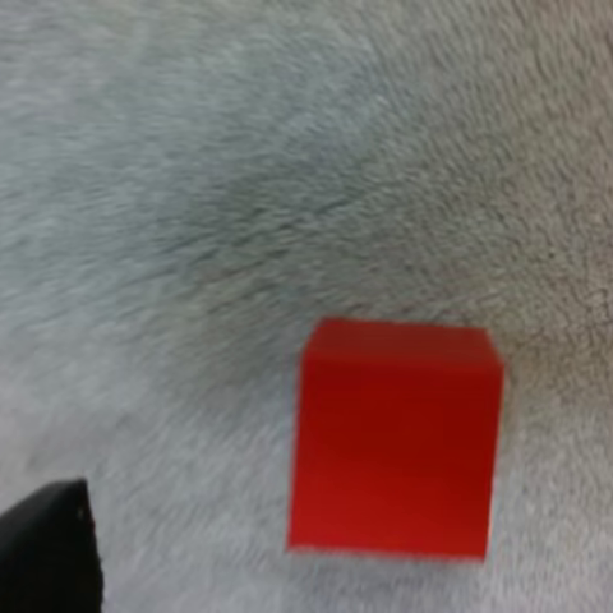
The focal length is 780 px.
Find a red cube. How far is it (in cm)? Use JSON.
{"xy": [395, 438], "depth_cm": 15.3}
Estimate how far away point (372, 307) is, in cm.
18.6
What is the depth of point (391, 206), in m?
0.18
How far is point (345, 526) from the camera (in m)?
0.16
